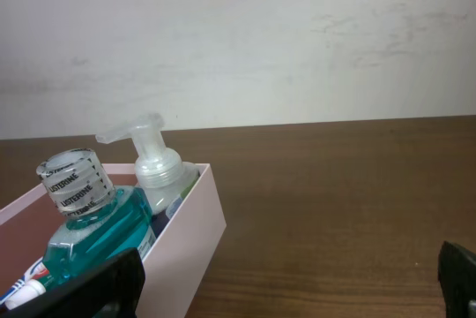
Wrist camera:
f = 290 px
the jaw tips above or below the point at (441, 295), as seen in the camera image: Above
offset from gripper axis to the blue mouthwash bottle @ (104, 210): Left 11.4 cm and down 3.7 cm
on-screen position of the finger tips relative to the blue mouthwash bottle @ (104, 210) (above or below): Below
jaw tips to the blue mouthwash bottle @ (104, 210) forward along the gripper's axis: 8.1 cm
